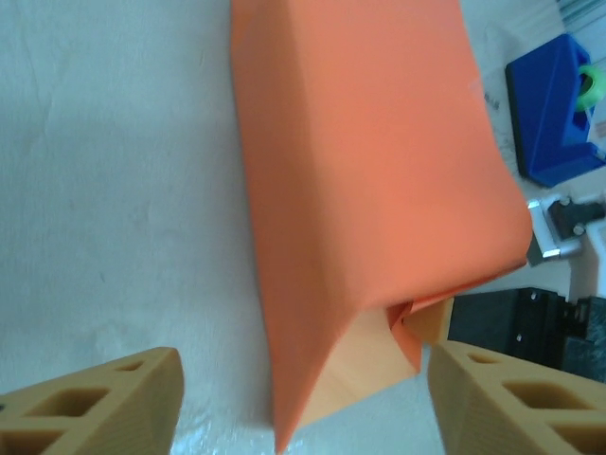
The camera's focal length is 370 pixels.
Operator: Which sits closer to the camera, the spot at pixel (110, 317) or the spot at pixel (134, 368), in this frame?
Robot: The spot at pixel (134, 368) is closest.
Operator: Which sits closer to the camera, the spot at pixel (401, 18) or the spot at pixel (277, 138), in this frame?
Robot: The spot at pixel (277, 138) is closest.
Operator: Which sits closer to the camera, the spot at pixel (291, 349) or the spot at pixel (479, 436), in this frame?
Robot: The spot at pixel (479, 436) is closest.
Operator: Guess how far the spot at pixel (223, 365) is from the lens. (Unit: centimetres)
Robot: The camera is 18.1 cm from the spot at pixel (223, 365).
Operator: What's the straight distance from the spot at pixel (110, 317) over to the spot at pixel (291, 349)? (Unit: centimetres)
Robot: Approximately 8.1 cm.
